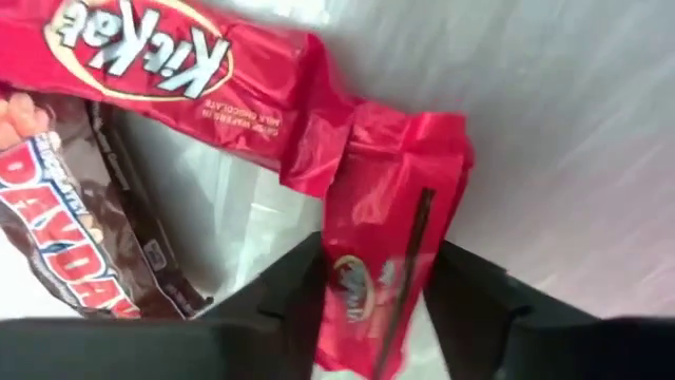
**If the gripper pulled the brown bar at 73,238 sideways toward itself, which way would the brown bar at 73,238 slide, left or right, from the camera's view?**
Right

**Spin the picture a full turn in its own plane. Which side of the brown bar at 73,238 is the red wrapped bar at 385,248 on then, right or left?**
Right

